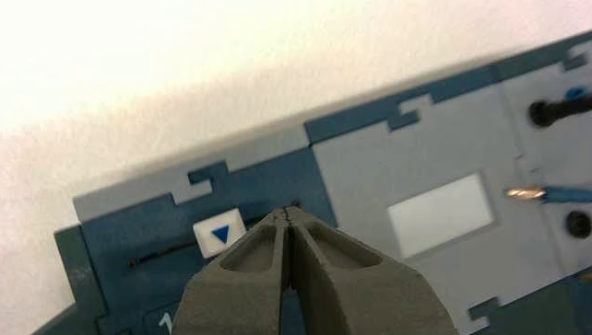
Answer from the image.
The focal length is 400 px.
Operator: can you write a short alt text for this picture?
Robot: a dark gripper hovers over a blue and grey panel lying on a pale surface.
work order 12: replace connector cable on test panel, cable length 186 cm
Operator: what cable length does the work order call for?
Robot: the work order calls for a cable length of 186 cm.
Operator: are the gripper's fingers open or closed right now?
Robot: they look closed
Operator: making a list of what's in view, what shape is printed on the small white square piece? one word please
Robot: triangle
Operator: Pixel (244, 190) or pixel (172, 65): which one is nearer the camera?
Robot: pixel (244, 190)
